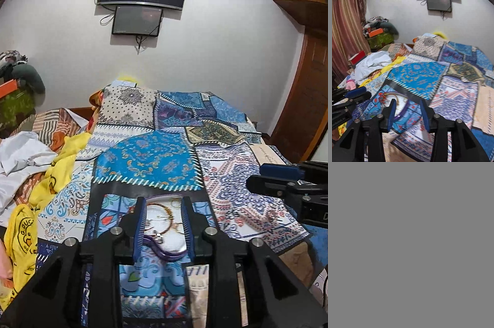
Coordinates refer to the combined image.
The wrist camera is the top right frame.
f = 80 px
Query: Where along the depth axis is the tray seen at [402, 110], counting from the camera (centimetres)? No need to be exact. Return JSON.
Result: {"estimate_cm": 21}
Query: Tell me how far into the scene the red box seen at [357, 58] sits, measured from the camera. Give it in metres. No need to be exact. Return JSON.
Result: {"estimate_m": 0.90}
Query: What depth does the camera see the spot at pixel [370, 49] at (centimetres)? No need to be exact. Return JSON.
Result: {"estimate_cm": 151}
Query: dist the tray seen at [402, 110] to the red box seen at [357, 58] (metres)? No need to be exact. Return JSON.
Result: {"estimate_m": 1.12}
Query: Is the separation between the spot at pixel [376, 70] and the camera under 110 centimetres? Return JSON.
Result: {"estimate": true}
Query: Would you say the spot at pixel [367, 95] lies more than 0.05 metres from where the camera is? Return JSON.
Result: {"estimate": true}
